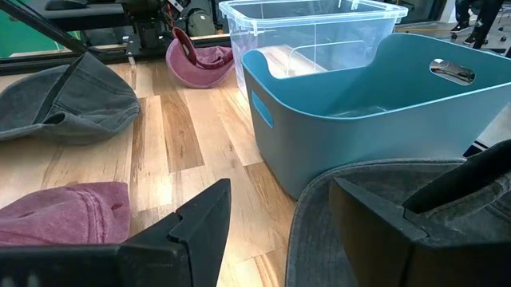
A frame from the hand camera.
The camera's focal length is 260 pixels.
the teal bin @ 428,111 side relative to gripper (left/right): right
the grey hat @ 69,104 left or right of hand: left
the grey hat @ 69,104 forward distance from tips along the gripper's pointing direction (cm): 31.4
fingertips to the teal bin along approach axis (cm): 10.7
